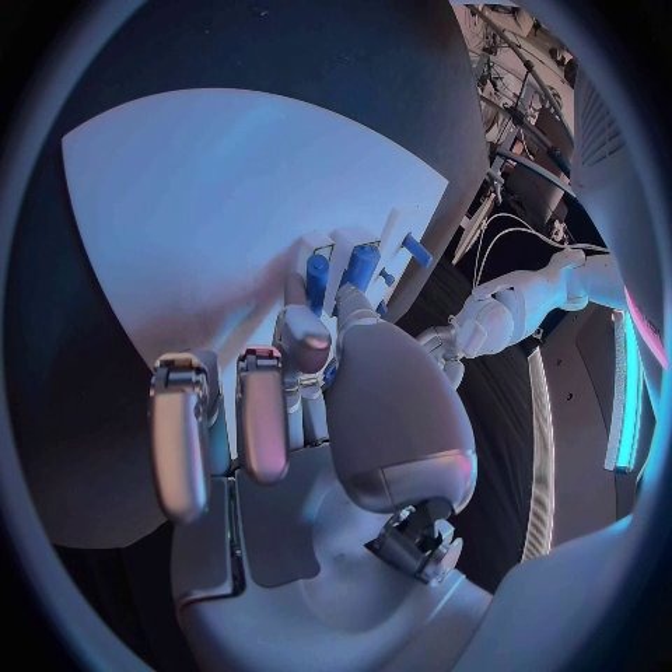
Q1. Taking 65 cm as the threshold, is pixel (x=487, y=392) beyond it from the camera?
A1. Yep

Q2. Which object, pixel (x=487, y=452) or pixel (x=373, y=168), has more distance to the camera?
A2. pixel (x=487, y=452)

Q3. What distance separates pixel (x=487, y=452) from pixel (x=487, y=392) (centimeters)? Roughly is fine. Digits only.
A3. 43

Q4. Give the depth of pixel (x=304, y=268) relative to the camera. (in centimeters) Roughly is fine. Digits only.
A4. 12

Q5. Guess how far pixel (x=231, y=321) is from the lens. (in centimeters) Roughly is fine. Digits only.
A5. 11

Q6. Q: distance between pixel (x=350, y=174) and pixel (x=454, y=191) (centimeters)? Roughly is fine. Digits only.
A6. 33

